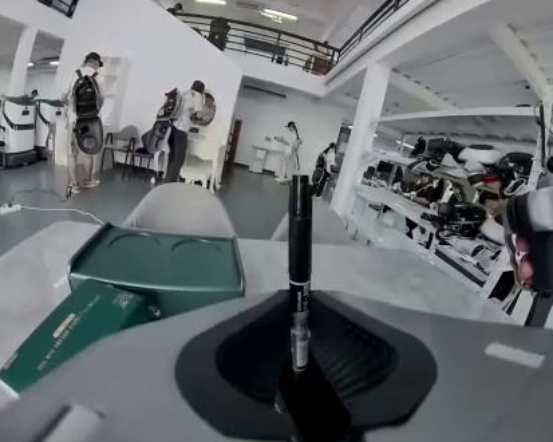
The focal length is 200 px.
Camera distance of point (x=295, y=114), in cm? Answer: The depth is 476.1 centimeters.
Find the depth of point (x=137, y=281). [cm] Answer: About 24.7 centimeters from the camera.
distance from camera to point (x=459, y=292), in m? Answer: The depth is 0.476 meters.
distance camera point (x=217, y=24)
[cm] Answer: About 346.3 centimeters.
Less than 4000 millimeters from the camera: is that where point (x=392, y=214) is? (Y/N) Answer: Y
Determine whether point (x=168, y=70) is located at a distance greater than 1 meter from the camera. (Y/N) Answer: Y
